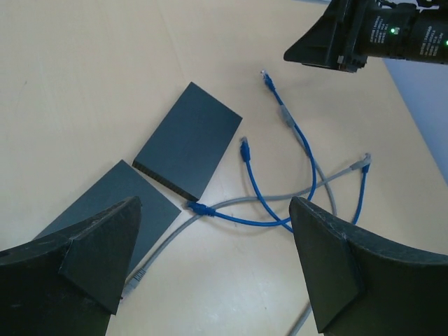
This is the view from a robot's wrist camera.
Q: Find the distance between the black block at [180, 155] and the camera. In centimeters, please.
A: Close to 37.1 cm.
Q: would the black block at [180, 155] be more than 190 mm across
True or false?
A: False.
